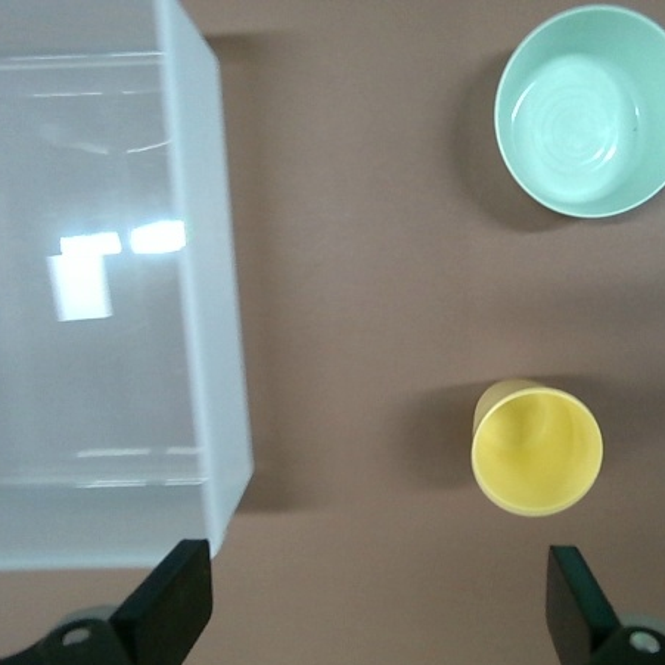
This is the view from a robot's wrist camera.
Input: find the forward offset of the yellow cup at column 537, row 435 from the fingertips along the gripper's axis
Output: about 24.9 cm
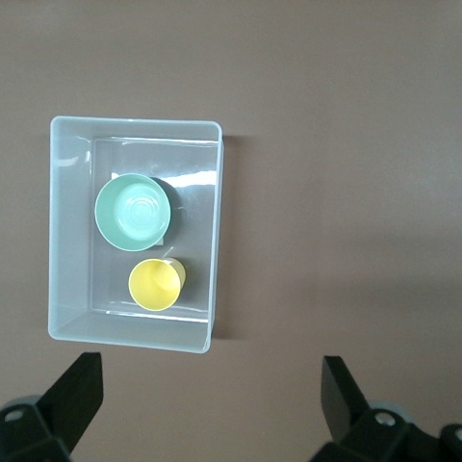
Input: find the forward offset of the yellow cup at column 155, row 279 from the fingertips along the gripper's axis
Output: about 41.3 cm
